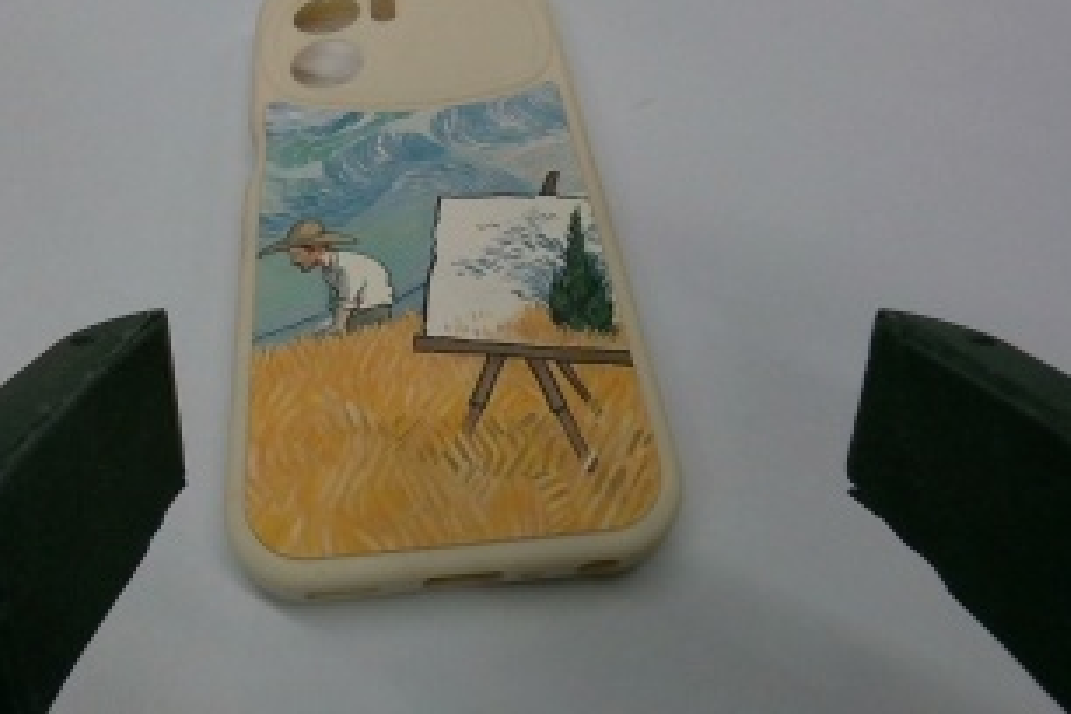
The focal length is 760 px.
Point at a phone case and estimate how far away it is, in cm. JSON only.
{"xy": [456, 460], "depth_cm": 13.5}
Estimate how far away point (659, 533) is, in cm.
13.0
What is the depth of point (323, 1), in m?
0.217
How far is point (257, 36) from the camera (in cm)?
20.6
